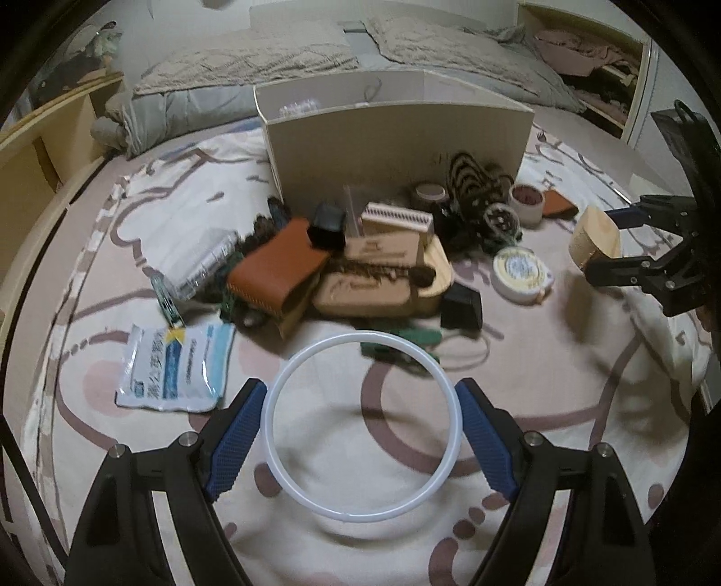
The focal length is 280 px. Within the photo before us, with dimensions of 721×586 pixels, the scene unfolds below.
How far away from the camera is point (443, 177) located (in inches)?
10.39

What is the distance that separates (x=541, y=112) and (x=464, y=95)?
747 millimetres

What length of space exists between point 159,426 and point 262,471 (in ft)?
0.26

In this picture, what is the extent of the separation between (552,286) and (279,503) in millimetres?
265

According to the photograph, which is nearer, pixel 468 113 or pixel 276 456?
pixel 276 456

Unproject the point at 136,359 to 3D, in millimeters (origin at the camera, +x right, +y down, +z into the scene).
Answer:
(-167, 38, 157)

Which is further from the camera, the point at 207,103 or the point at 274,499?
the point at 207,103

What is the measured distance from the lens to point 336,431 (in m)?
0.15

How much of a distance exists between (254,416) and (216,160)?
435mm

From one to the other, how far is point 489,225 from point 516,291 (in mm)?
62

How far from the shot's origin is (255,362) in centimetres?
17.2

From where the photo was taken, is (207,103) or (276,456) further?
(207,103)

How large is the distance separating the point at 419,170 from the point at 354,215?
8.9 cm

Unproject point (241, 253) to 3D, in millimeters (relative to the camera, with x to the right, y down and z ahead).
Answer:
(-82, -39, 181)

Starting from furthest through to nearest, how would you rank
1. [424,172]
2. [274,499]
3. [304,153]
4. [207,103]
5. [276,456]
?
[207,103] > [424,172] > [304,153] > [274,499] > [276,456]

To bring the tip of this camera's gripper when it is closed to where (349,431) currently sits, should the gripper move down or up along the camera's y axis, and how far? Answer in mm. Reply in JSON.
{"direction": "down", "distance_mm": 34}

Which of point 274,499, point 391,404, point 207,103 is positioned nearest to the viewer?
point 274,499

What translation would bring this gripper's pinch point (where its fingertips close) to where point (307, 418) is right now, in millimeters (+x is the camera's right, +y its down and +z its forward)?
(-29, 29, 20)

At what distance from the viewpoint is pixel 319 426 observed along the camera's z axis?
14.8 cm

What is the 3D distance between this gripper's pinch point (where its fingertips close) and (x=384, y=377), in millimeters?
41

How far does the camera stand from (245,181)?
1.059 feet

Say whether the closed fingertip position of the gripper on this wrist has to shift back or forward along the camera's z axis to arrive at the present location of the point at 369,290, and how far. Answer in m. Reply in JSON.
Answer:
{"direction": "forward", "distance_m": 0.048}

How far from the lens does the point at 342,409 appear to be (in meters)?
0.15

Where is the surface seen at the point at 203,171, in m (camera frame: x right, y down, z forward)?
(-0.244, -0.218, 0.348)

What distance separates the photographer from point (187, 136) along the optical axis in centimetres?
51.6

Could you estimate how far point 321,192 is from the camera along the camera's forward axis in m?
0.23

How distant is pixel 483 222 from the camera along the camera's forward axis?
21.1 centimetres
